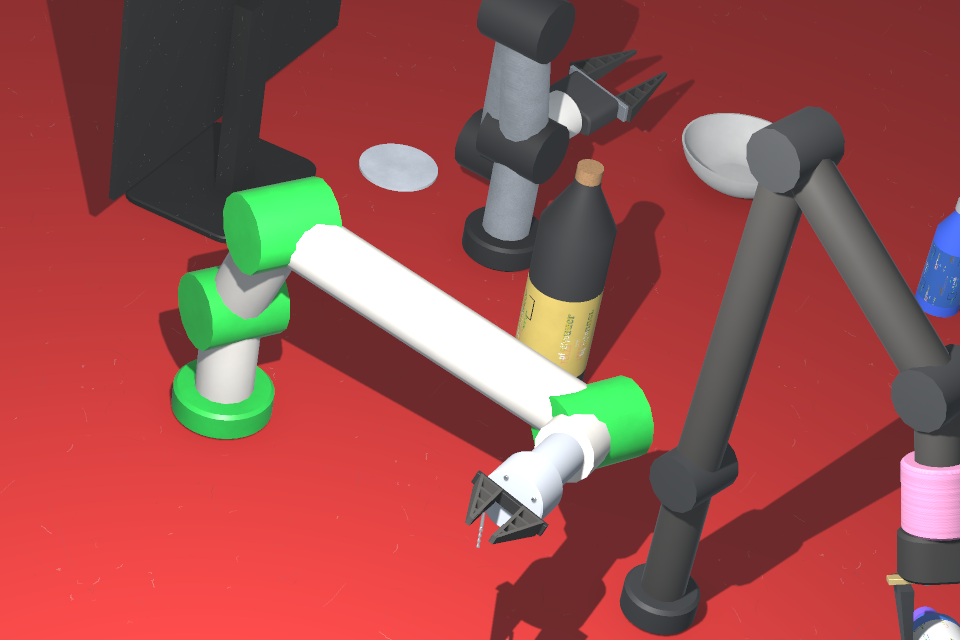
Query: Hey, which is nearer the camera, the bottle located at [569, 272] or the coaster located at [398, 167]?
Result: Closer: the bottle
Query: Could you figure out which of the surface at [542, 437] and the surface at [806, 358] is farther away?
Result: the surface at [806, 358]
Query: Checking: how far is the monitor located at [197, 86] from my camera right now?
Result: 10ft or so.
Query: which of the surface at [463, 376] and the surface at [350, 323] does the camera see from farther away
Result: That would be the surface at [350, 323].
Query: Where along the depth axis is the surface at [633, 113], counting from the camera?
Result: It's roughly 11ft from the lens.
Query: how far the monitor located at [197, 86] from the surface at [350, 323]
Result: That's roughly 1ft.
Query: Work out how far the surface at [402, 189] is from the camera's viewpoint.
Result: Its depth is about 11ft.
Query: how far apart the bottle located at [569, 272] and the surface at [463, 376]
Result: 1ft or so.
